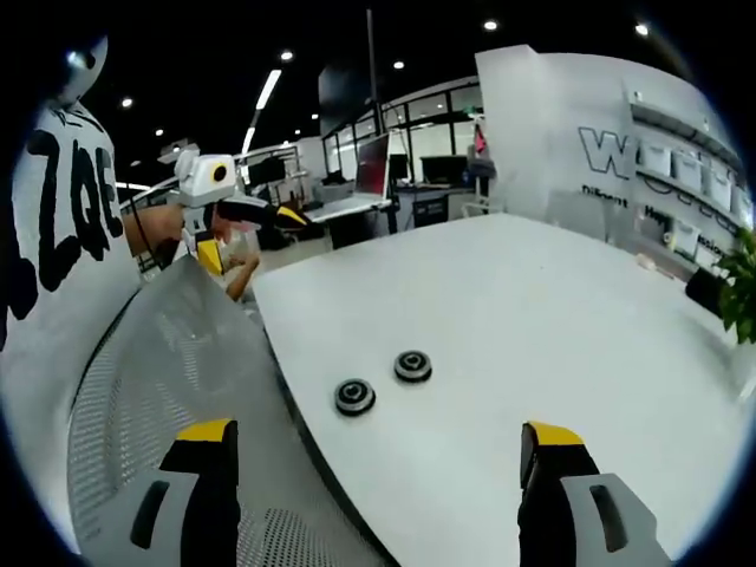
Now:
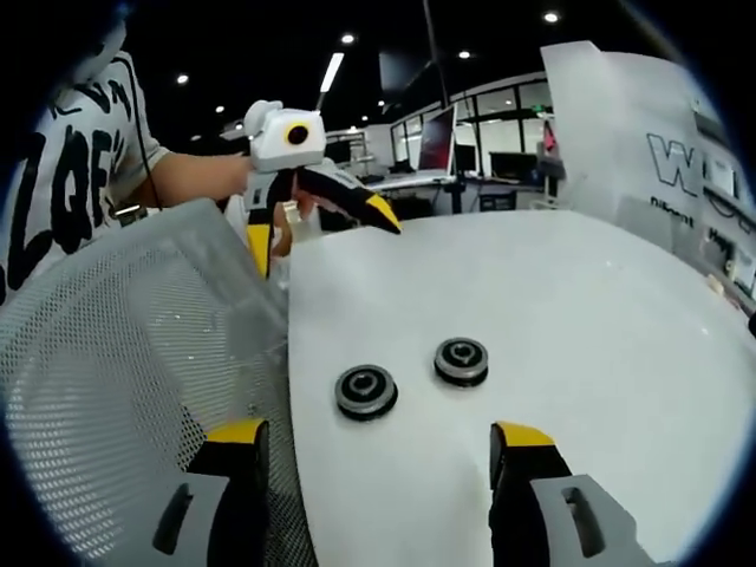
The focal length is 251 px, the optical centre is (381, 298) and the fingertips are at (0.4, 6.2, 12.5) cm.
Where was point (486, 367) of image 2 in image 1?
[430, 368]
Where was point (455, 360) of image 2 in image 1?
[408, 367]
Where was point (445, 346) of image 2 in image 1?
[400, 358]
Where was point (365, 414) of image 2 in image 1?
[357, 410]
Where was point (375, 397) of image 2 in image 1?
[362, 399]
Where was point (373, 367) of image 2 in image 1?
[357, 380]
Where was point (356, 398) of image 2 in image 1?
[349, 401]
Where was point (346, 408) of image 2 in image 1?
[344, 408]
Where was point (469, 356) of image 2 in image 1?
[417, 362]
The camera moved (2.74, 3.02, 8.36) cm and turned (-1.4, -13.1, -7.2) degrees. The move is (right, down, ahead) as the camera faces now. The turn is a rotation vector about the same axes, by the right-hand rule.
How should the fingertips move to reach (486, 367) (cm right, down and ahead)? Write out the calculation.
Match in image 1: (430, 368)
Lens distortion: small
With the camera's turn undone = (430, 368) rotated by (1.4, 13.1, 7.2) degrees = (483, 376)
Disparity in y = 376 − 367 = 9 px, too small to triangulate
Depth by eye ≈ 16.3 cm
Right of the camera ≈ 7.5 cm
Down from the camera ≈ 5.0 cm
Offset = (right, down, depth) − fingertips = (7.5, 5.0, 16.3) − (0.4, 6.2, 12.5) = (7.1, -1.2, 3.8) cm
If I closed now, would that point be between the fingertips? no
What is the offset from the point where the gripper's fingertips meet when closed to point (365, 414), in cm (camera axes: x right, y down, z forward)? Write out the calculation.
Match in image 1: (357, 410)
Lens distortion: small
With the camera's turn undone = (357, 410) rotated by (1.4, 13.1, 7.2) degrees = (401, 402)
Disparity in x = 401 − 365 = 36 px
Pixels from centre = 401 − 381 = 20 px
Depth = (focal length × move right − pixels from centre × move ahead) ÷ disparity = (251 × 2.74 − 20 × 8.36) ÷ 36 = (687.74 − 167.2) ÷ 36 = 520.54 ÷ 36 = 14.5 cm
Right of the camera ≈ -1.0 cm
Down from the camera ≈ 7.2 cm
Offset = (right, down, depth) − fingertips = (-1.0, 7.2, 14.5) − (0.4, 6.2, 12.5) = (-1.4, 1.0, 2.0) cm
If I closed now, would that point be between the fingertips? no
